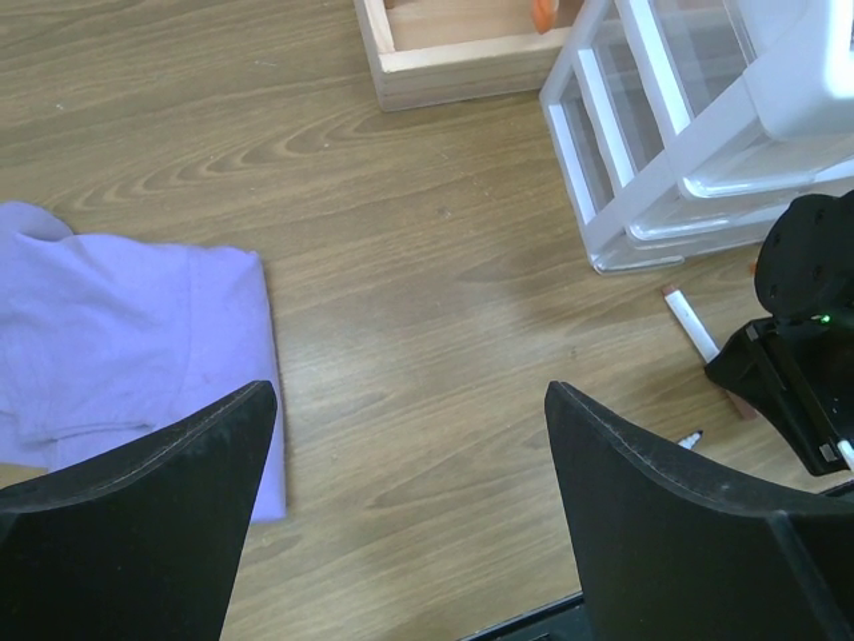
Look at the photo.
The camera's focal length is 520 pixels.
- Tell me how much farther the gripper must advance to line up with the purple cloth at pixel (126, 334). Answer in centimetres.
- I'd say 13.4 centimetres.
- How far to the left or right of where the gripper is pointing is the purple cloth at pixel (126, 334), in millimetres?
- For the purple cloth at pixel (126, 334): 194 millimetres to the left.
